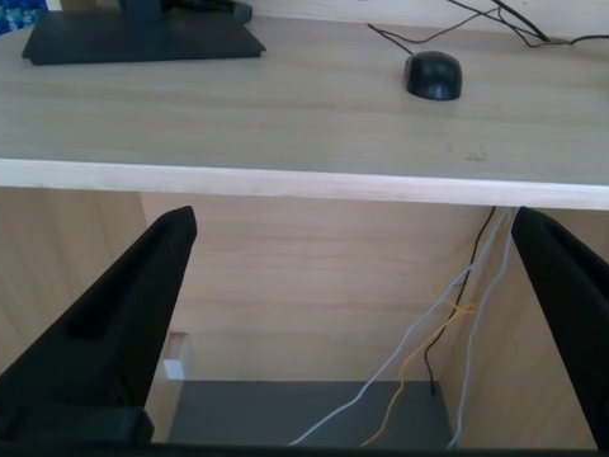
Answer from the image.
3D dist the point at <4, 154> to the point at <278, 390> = 95.1 cm
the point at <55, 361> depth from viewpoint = 7.6 cm
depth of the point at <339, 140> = 26.9 cm
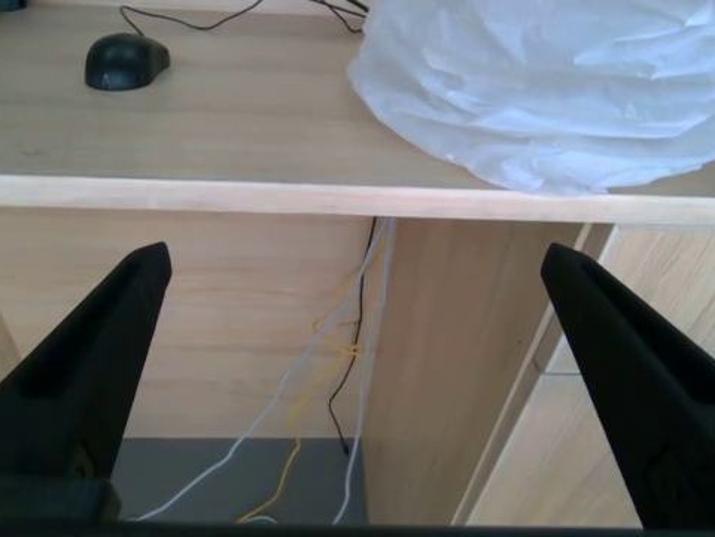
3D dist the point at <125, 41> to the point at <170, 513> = 92.5 cm
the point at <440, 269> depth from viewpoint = 55.6 cm
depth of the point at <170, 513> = 95.3 cm
